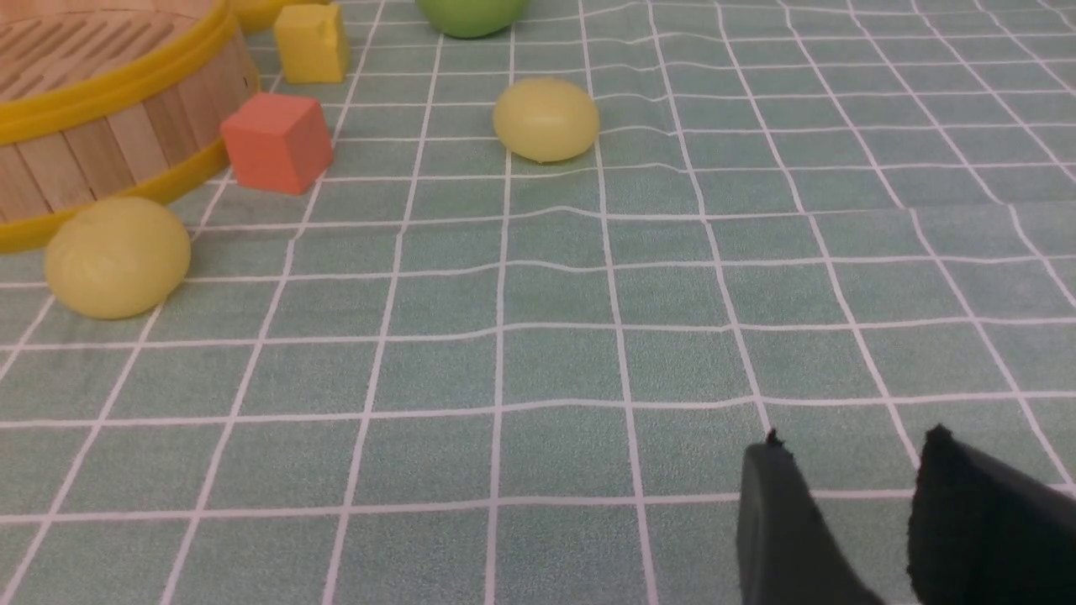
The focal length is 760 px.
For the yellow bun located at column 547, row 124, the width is 5.7 cm.
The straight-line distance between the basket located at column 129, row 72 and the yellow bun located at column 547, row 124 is 20.6 cm.
